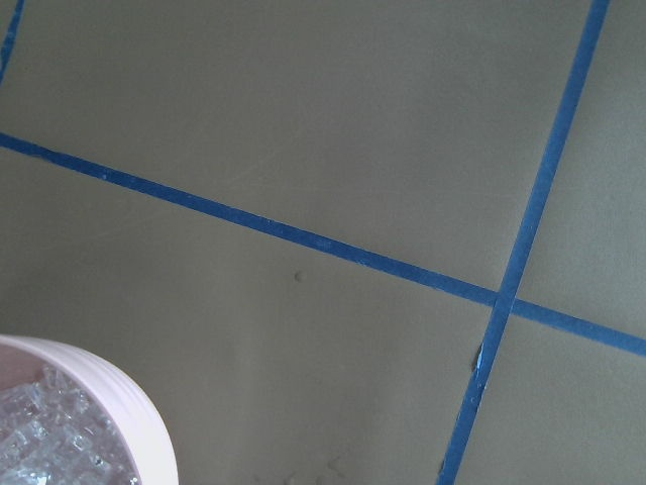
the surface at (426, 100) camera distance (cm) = 31
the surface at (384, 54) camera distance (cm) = 31
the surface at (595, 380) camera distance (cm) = 28
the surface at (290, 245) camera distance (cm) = 32
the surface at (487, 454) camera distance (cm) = 29
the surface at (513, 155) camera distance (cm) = 30
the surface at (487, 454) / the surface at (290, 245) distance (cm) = 18
